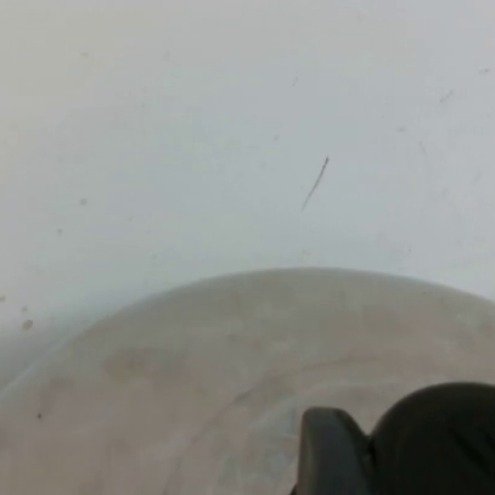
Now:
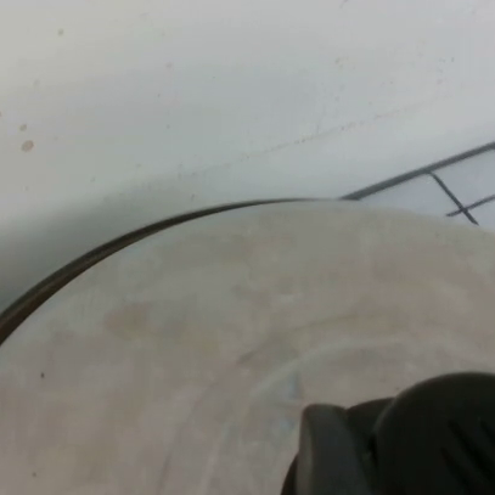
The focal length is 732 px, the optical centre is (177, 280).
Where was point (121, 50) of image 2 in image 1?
[129, 271]
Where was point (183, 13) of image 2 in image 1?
[181, 242]
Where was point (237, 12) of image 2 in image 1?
[227, 240]
